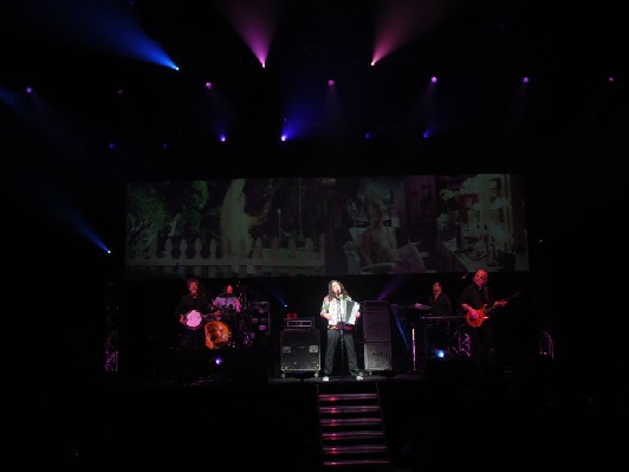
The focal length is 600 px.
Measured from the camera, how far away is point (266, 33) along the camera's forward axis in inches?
365

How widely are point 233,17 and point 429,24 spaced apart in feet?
9.59

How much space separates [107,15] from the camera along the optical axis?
860 centimetres

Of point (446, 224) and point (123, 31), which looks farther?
point (446, 224)

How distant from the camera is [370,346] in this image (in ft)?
35.2

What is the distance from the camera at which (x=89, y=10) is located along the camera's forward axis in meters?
8.44

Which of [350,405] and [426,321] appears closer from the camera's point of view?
[350,405]

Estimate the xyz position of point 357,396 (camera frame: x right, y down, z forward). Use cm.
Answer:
(63, 234, 879)

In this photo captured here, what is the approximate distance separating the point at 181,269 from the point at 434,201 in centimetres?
524

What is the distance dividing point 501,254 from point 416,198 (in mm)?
2000

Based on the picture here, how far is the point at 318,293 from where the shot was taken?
12.4 m

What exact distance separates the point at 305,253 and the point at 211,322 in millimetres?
2456

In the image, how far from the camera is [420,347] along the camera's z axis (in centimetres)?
1149

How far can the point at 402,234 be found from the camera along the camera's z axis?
12.1 m

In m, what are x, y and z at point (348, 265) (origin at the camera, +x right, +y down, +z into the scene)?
(0.67, 0.59, 12.03)

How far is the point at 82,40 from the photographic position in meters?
9.08

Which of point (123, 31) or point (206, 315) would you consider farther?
point (206, 315)

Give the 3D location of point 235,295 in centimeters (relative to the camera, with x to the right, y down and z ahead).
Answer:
(-150, 113, 1150)

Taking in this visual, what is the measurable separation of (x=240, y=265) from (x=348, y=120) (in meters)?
3.59

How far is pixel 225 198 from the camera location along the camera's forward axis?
40.3ft

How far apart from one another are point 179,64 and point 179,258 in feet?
12.6
